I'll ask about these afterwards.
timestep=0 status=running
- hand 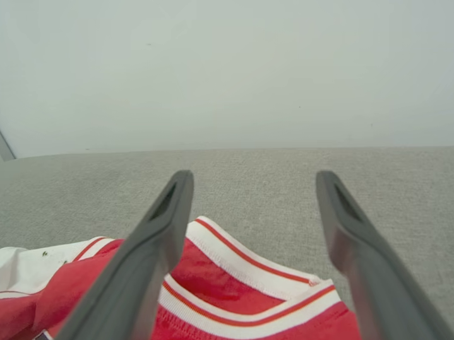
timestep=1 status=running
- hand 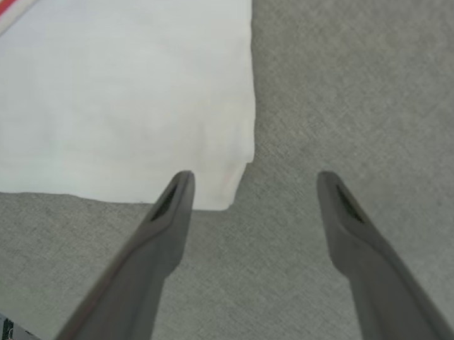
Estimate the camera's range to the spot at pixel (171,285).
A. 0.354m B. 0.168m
B
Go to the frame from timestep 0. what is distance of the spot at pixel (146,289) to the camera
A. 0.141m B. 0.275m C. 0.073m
C
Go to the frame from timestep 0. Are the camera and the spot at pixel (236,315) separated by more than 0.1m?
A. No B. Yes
B
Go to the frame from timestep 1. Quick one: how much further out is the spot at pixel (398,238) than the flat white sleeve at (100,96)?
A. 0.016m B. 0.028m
B
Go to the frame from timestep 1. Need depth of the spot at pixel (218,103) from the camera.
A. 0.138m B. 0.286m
A
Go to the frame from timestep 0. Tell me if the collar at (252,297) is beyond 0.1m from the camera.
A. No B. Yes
B
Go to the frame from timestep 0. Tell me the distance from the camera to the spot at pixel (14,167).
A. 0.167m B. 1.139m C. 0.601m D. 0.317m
C
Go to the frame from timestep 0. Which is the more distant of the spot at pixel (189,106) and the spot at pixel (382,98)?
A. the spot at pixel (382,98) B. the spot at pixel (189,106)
B
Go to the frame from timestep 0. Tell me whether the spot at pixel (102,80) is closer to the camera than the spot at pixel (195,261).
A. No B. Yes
A
